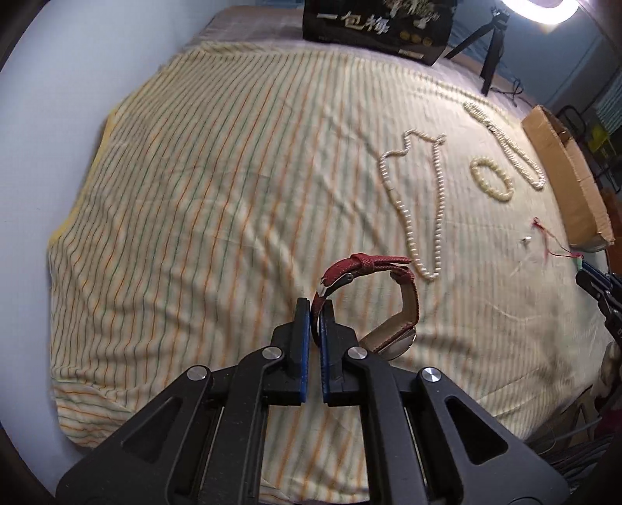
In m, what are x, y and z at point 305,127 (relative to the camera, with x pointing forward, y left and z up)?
(0.193, 0.005, 0.104)

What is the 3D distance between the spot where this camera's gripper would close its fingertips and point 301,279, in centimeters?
2.6

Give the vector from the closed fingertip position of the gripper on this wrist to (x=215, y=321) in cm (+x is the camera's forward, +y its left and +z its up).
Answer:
(0.7, 6.0, -1.3)

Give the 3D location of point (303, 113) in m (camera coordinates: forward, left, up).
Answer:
(0.199, 0.008, 0.123)

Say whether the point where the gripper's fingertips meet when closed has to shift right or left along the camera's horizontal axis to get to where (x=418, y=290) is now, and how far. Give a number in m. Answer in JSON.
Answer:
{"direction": "right", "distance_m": 0.077}

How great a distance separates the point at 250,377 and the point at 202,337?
0.090 meters

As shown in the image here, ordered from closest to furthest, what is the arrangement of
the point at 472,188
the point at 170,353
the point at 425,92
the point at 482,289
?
the point at 170,353 < the point at 482,289 < the point at 472,188 < the point at 425,92

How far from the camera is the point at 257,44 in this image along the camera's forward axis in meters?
0.242

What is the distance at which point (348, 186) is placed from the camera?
0.179 m

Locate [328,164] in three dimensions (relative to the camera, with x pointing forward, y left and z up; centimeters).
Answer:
(18.3, -1.3, 6.4)

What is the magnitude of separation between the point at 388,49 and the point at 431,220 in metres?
0.316

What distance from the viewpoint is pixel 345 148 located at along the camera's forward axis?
0.628ft

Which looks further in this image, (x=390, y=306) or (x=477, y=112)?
(x=477, y=112)

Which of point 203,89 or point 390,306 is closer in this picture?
point 390,306

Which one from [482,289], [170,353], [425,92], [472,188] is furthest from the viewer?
[425,92]

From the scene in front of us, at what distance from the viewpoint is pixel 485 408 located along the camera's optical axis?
130 mm

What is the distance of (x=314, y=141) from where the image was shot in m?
0.189

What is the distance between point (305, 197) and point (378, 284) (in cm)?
8.0

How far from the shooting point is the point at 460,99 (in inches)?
10.16

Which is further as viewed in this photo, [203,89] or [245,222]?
[203,89]

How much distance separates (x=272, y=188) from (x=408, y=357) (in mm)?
156

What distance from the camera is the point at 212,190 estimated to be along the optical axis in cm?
16.6

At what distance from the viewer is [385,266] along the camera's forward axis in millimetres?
109

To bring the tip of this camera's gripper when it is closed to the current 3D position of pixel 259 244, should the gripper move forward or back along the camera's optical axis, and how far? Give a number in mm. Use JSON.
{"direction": "forward", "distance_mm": 25}

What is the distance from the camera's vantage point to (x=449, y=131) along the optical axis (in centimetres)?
22.5

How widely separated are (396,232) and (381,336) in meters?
0.084

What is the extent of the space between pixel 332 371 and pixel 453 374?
13.7 cm
